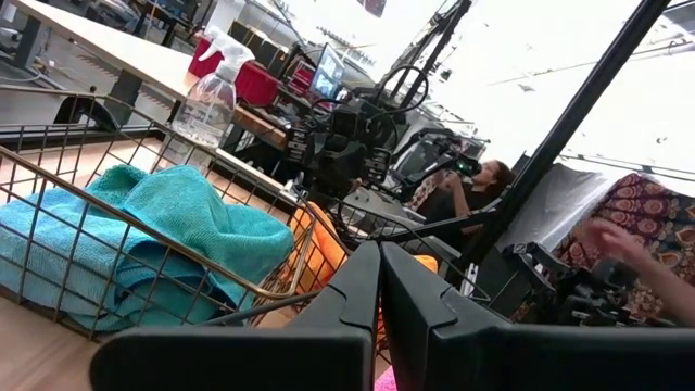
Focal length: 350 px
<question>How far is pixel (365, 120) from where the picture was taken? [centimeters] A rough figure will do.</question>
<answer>62</answer>
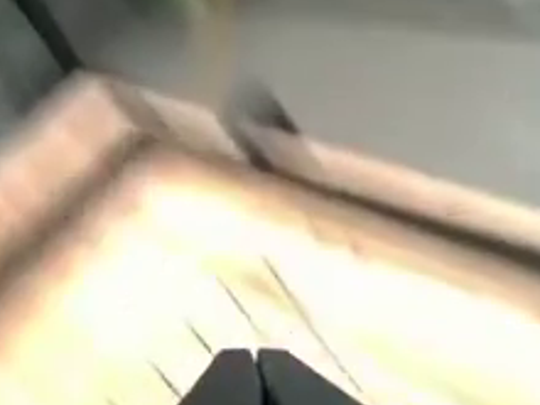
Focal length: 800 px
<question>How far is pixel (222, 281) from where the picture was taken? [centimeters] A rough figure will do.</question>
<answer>61</answer>
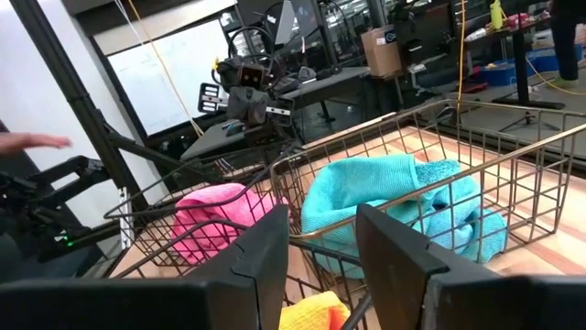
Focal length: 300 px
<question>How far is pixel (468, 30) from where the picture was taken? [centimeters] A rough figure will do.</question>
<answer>241</answer>
